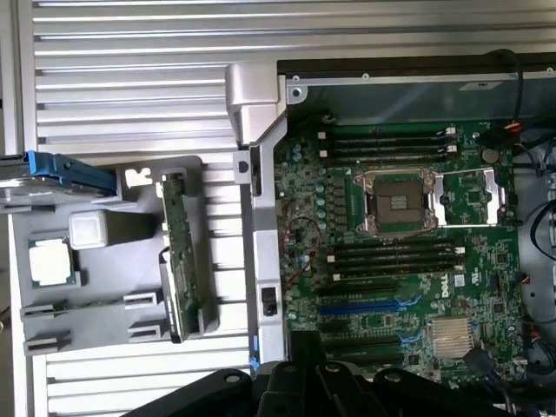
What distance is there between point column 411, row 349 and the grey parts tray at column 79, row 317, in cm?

38.1 cm.

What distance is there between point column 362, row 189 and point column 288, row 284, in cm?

13.6 cm.

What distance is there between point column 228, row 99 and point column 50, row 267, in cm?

29.3 cm.

